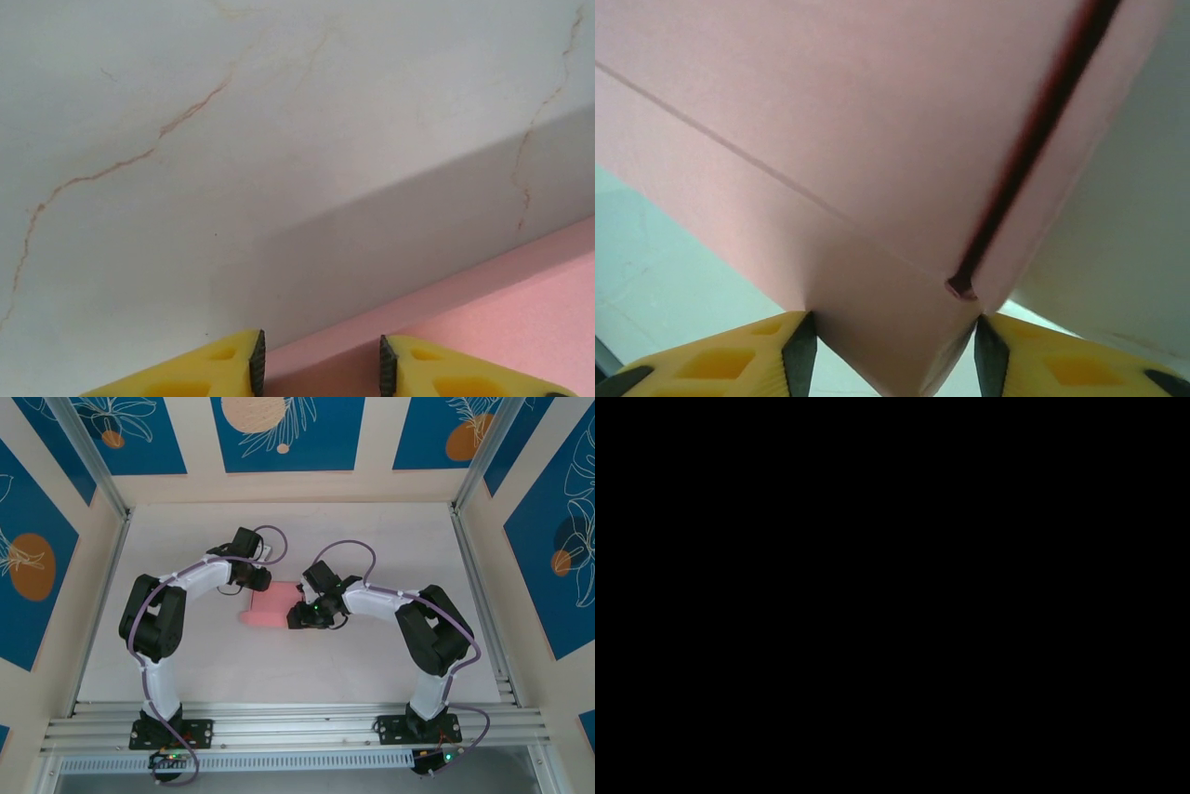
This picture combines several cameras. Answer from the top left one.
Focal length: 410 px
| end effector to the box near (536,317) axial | 0.7 centimetres |
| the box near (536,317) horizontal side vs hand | right |
